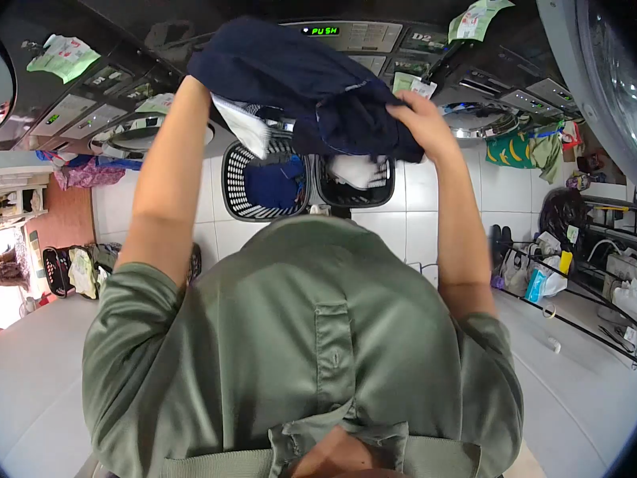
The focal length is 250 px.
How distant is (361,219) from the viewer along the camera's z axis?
1503 millimetres

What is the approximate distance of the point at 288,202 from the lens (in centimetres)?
125.2

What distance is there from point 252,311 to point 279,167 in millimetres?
1077

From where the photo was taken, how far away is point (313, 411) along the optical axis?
0.138 metres

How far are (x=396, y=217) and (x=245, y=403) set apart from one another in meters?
1.396

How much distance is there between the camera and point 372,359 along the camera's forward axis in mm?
169

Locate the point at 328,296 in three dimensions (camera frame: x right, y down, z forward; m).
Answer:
(0.009, 0.049, 0.209)

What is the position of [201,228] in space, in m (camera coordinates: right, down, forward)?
(-0.722, -0.068, 1.399)

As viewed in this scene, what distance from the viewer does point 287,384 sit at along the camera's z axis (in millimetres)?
149

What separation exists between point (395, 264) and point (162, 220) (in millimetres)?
255

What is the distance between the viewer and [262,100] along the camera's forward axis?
274 mm

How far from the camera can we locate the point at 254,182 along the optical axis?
119.1 cm

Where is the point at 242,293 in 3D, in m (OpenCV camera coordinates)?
(-0.061, 0.043, 0.187)

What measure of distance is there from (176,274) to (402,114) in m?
0.339

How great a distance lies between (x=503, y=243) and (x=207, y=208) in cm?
198.2

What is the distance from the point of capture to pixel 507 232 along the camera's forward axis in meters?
1.389

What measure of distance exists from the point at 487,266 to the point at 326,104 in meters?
0.309

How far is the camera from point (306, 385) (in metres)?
0.151
